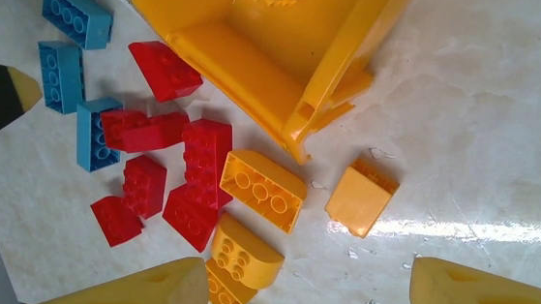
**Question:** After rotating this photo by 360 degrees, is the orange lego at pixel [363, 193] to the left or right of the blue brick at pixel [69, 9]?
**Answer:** right

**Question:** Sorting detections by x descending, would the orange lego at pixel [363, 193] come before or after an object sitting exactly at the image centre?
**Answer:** before

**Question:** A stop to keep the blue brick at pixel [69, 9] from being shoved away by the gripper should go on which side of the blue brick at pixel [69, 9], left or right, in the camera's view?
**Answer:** left

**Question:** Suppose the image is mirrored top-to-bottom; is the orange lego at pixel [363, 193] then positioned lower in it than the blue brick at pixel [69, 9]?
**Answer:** no

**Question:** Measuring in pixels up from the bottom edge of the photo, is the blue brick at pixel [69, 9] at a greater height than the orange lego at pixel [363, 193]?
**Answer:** yes

